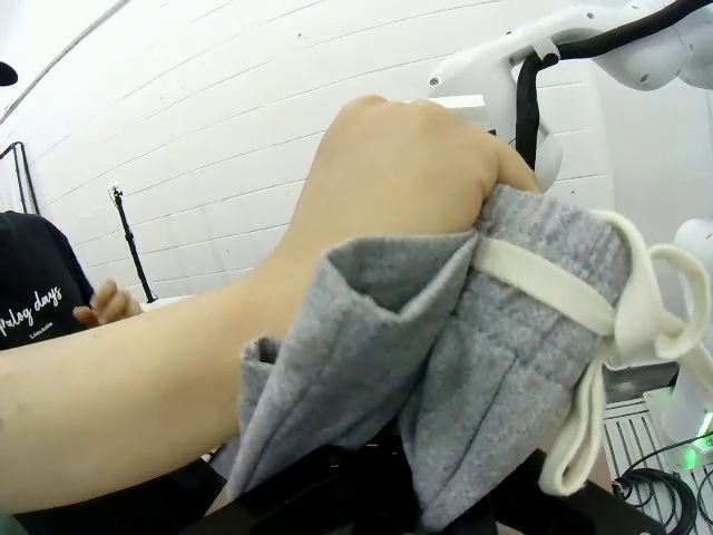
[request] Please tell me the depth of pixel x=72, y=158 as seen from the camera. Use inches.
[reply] 79.8 inches from the camera.
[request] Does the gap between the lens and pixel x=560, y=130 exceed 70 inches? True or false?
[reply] False
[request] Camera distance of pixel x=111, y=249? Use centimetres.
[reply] Roughly 217.6 centimetres.
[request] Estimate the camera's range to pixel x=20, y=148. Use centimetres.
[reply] 211.0 centimetres or so.
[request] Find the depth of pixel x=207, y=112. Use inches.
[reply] The camera is 68.6 inches from pixel x=207, y=112.
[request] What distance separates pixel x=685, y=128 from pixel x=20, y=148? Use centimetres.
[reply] About 392.6 centimetres.
